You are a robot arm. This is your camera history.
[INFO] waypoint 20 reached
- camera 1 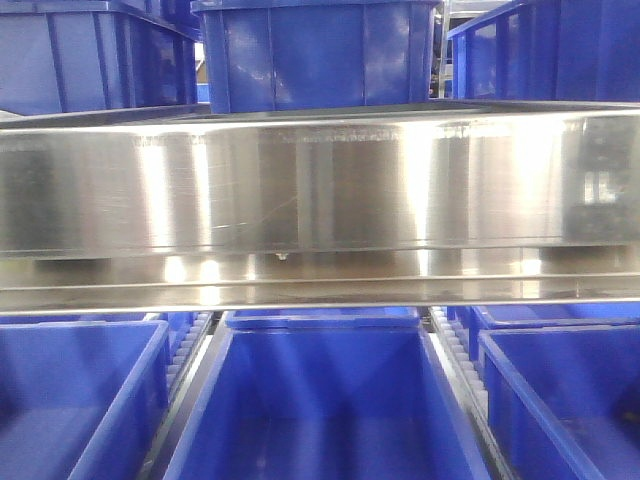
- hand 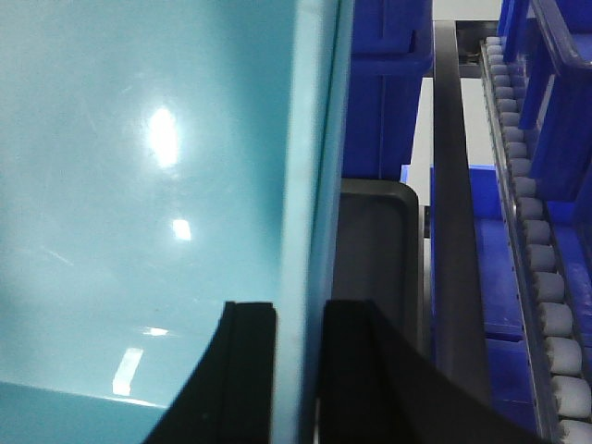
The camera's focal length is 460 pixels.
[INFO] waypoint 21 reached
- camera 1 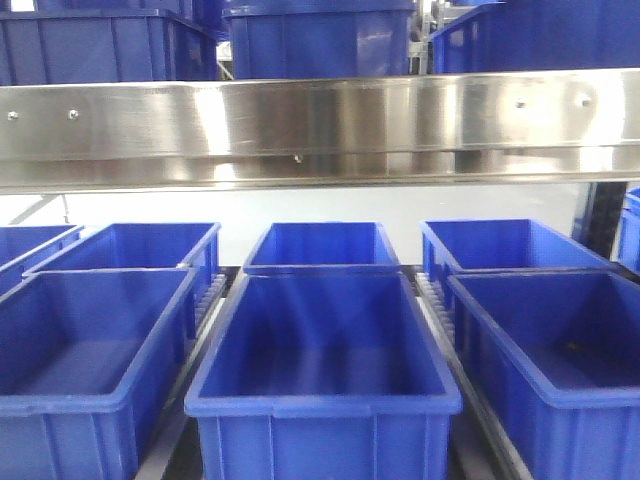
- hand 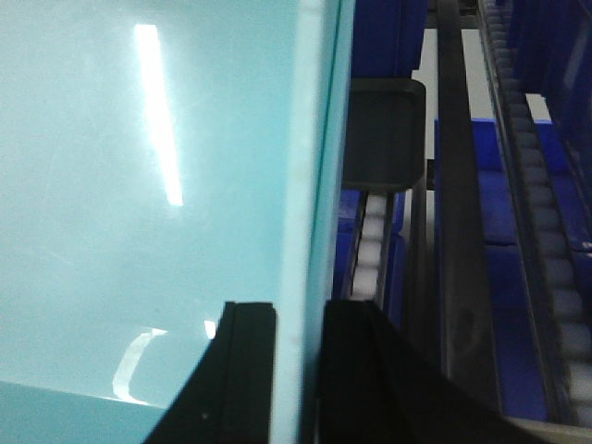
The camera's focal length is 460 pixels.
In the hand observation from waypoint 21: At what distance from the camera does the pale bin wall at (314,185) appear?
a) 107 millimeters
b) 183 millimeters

a

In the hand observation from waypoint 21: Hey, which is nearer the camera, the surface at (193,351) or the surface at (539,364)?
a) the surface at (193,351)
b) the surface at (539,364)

a

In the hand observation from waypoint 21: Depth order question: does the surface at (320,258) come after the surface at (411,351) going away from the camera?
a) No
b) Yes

b

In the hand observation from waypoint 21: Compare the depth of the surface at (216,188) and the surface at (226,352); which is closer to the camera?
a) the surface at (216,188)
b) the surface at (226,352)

b

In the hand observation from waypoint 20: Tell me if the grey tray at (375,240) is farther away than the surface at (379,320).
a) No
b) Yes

b

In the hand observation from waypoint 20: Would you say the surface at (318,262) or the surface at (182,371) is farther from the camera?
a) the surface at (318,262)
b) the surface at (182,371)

b

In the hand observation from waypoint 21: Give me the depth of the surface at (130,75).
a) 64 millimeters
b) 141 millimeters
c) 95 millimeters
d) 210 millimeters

d

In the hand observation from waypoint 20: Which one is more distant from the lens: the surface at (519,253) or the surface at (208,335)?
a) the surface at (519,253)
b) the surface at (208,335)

a

